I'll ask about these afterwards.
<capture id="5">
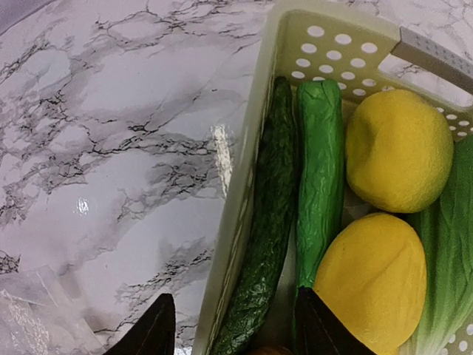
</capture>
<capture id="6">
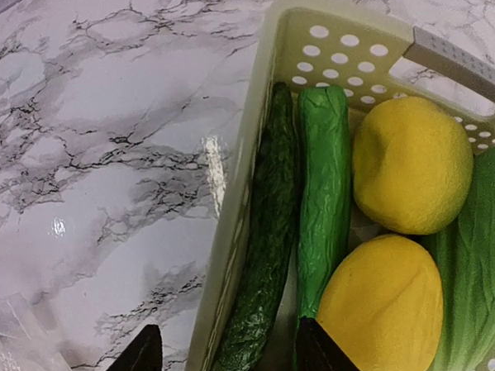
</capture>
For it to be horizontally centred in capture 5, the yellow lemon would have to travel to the left.
